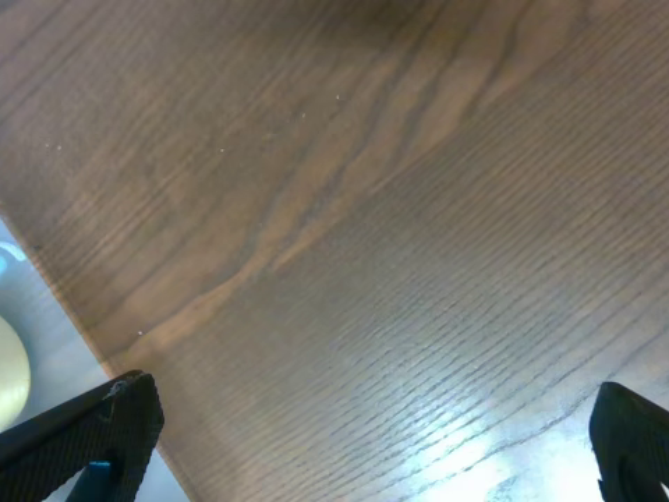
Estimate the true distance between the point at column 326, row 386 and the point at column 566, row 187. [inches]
7.1 inches

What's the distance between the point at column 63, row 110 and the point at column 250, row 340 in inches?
7.7 inches

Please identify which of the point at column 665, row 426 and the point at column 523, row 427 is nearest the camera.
the point at column 665, row 426

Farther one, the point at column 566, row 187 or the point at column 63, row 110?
the point at column 63, row 110

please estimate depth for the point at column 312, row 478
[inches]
11.5 inches

